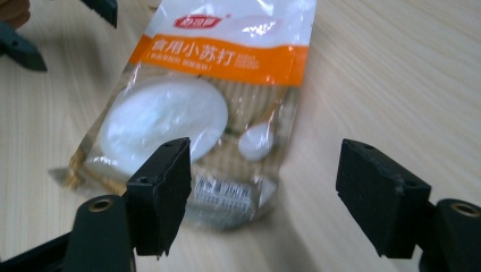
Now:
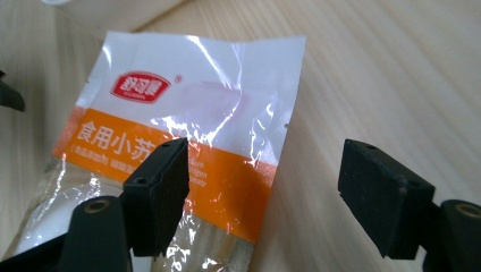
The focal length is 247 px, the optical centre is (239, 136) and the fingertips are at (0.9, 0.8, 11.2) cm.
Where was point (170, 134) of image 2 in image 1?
[229, 41]
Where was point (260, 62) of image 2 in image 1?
[288, 0]
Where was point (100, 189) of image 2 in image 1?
[174, 80]
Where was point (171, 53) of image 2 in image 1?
[220, 3]
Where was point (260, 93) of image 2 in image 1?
[290, 14]
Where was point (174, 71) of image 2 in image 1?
[224, 12]
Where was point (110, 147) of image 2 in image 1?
[182, 52]
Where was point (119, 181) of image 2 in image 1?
[191, 74]
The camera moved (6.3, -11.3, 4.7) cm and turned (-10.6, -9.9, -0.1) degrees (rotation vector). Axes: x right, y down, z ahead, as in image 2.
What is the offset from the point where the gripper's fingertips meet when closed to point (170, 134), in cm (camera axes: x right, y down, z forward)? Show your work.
Match in image 1: (229, 41)
Lens distortion: small
Corrected for the turn = (229, 41) rotated by (10.6, 9.9, 0.1) degrees = (273, -17)
Shift in y = -17 − 134 = -151 px
Pixels from centre = -17 − 136 = -153 px
Depth = (focal length × move down − pixels from centre × move ahead) / shift = (247 × (-11.3) − (-153) × 4.7) / (-151) = (-2791.1 − (-719.1)) / (-151) = -2072 / (-151) = 13.7 cm
Right of the camera = (x − centre x) × depth / focal length = (170 − 239) × 13.7 / 247 = -3.8 cm
Down from the camera = (y − centre y) × depth / focal length = (134 − 136) × 13.7 / 247 = -0.1 cm
From the fingertips = (right, down, depth) − fingertips = (-3.8, -0.1, 13.7) − (0.9, 0.8, 11.2) = (-4.7, -0.9, 2.5) cm
Between the fingers? no
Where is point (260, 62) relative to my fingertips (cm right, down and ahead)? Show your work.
Match in image 1: (288, 0)
Lens distortion: small
Corrected for the turn = (288, 0) rotated by (10.6, 9.9, 0.1) degrees = (345, -78)
Shift in y = -78 − 62 = -140 px
Pixels from centre = -78 − 136 = -214 px
Depth = (focal length × move down − pixels from centre × move ahead) / shift = (247 × (-11.3) − (-214) × 4.7) / (-140) = (-2791.1 − (-1005.8)) / (-140) = -1785.3 / (-140) = 12.8 cm
Right of the camera = (x − centre x) × depth / focal length = (260 − 239) × 12.8 / 247 = 1.1 cm
Down from the camera = (y − centre y) × depth / focal length = (62 − 136) × 12.8 / 247 = -3.8 cm
From the fingertips = (right, down, depth) − fingertips = (1.1, -3.8, 12.8) − (0.9, 0.8, 11.2) = (0.2, -4.6, 1.6) cm
Between the fingers? no
